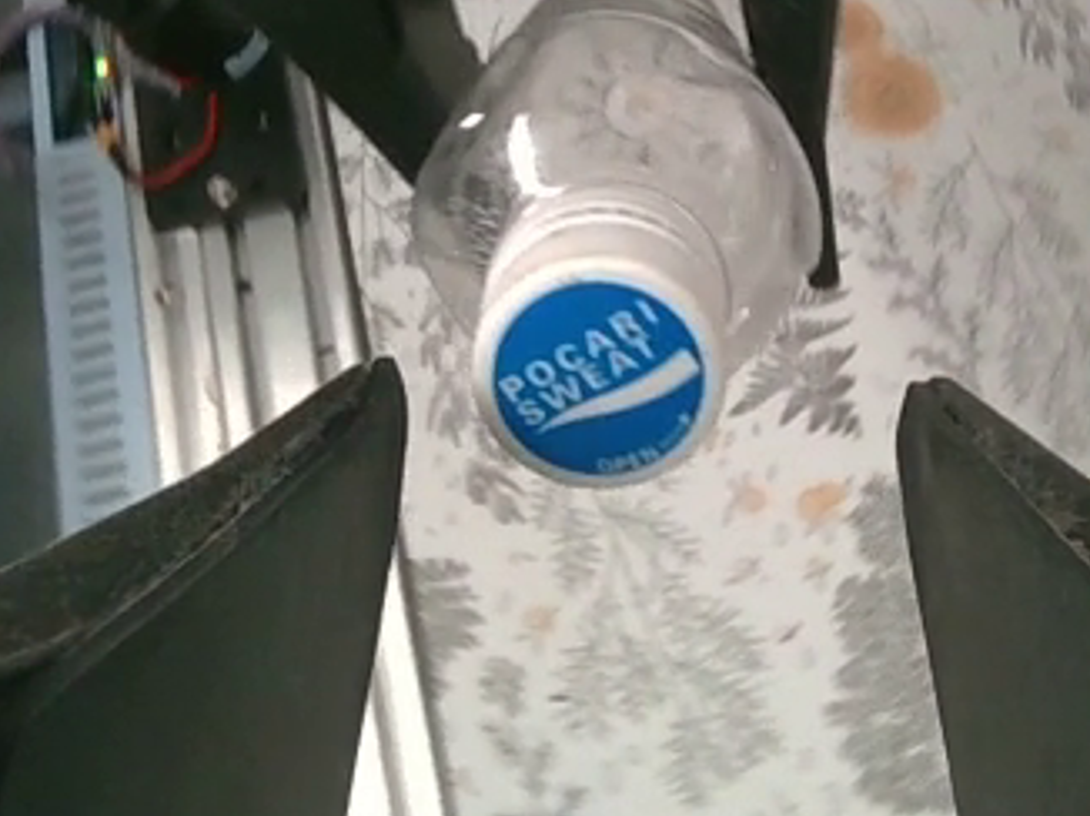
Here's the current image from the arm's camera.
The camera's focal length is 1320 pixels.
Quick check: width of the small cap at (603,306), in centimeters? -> Best guess: 2.7 cm.
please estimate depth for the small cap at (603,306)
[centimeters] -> It's about 14.7 cm away.
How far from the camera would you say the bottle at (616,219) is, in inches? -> It's roughly 6.2 in from the lens.
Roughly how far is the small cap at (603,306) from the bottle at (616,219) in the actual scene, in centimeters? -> 1.5 cm
